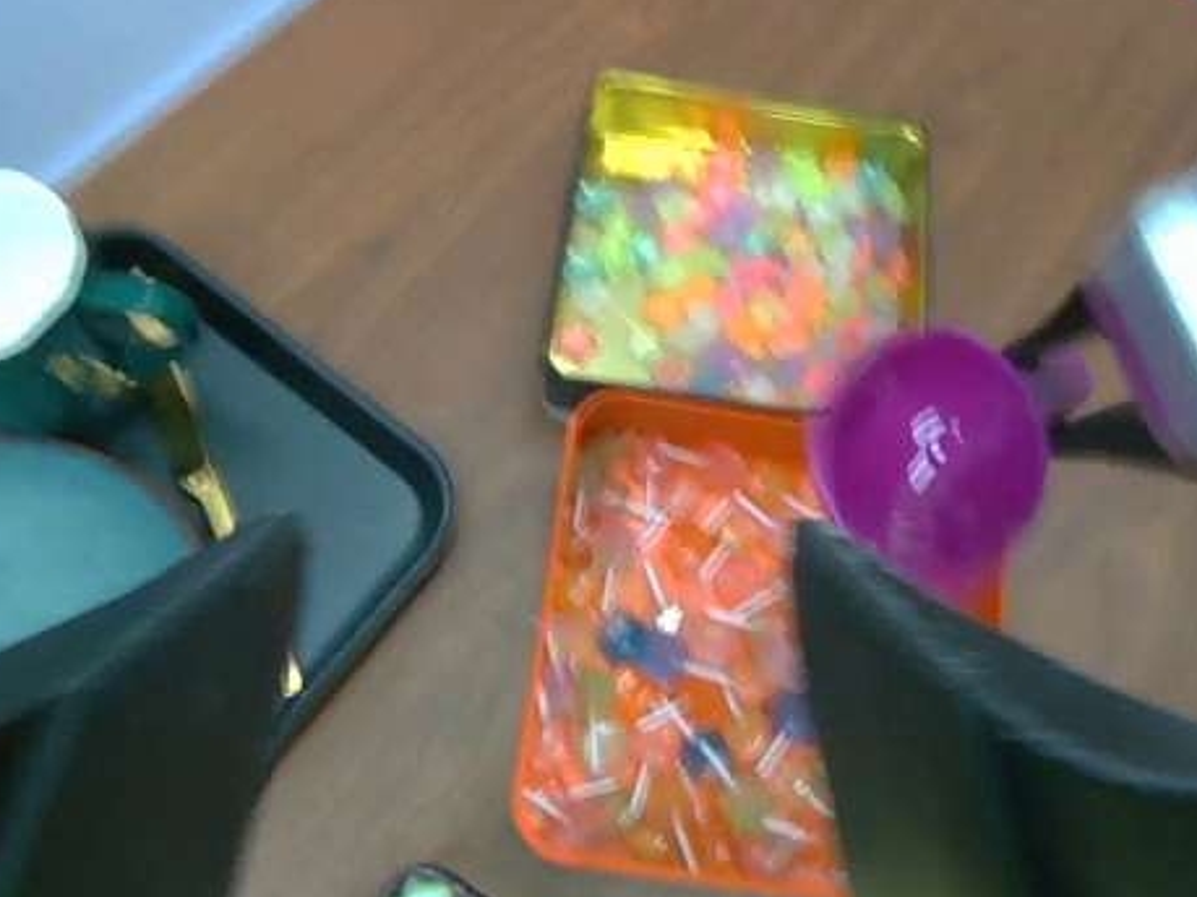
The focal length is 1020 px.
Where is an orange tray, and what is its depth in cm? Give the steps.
Pixel: (668, 765)
Endpoints: (673, 879), (741, 407)
Size in pixels = √((741 - 673)² + (879 - 407)²) = 477 px
Actual size ≈ 19.5 cm
Distance = focal length · actual size / size in pixels = 1020 · 19.5 / 477 = 41.7 cm
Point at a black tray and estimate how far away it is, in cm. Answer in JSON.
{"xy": [303, 444], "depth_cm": 47.0}
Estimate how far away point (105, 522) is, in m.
0.429
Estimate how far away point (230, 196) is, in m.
0.520
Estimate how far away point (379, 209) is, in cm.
52.4
